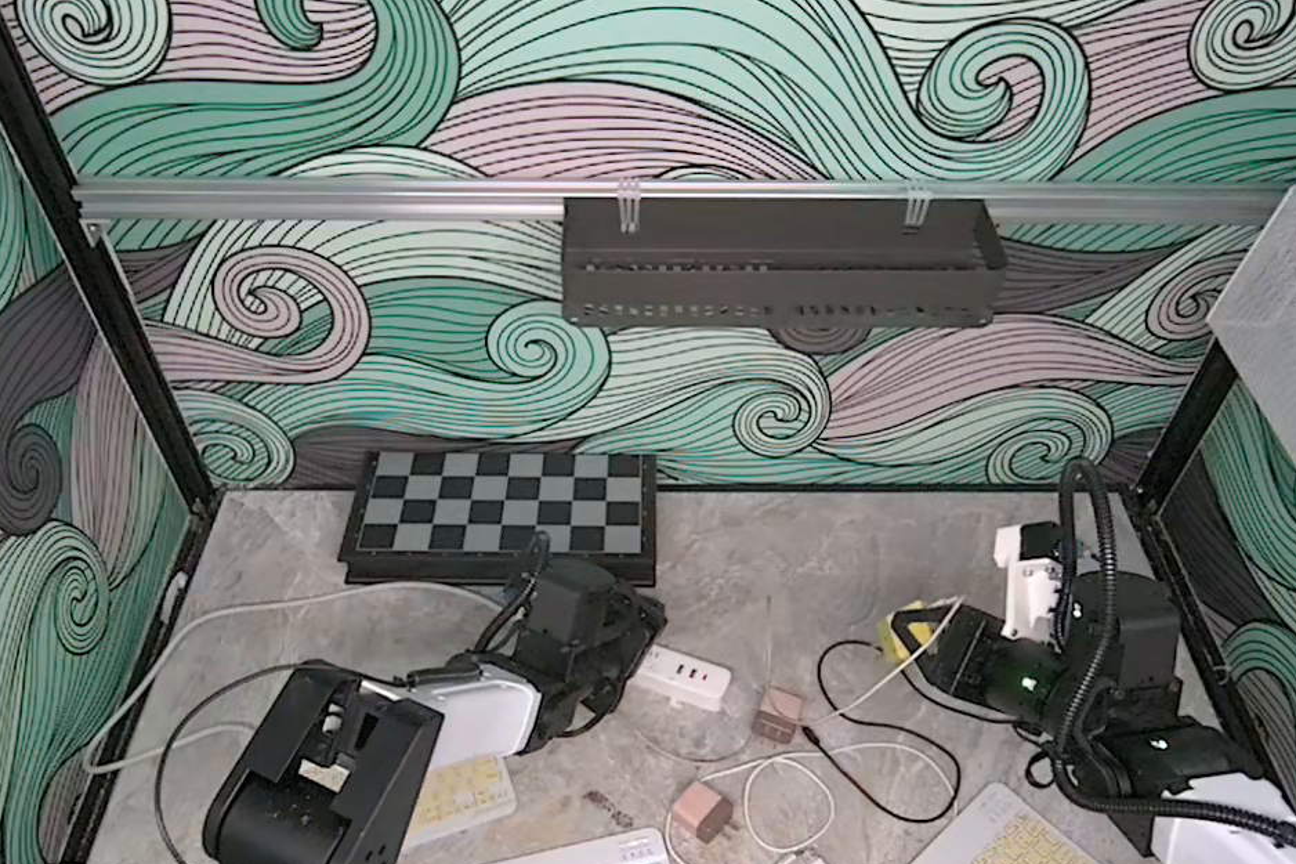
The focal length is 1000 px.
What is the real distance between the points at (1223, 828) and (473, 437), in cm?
92.0
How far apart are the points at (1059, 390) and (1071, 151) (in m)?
0.306
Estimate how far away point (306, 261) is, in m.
1.051
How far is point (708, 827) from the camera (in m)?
0.937
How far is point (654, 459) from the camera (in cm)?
122.5
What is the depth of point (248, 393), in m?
1.176
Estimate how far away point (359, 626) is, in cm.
111.4
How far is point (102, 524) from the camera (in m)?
1.075
